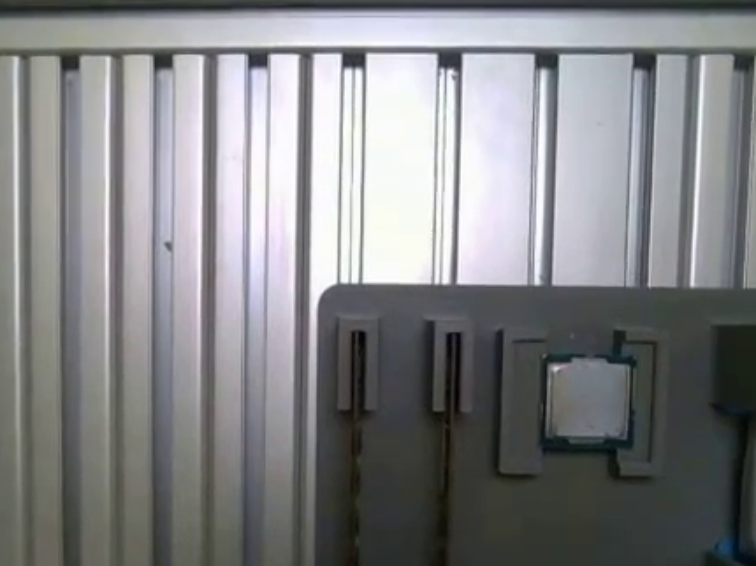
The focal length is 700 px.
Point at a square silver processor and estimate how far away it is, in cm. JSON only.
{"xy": [586, 387], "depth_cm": 26.8}
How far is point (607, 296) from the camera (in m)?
0.277
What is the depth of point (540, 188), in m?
0.283
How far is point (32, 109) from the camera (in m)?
0.290
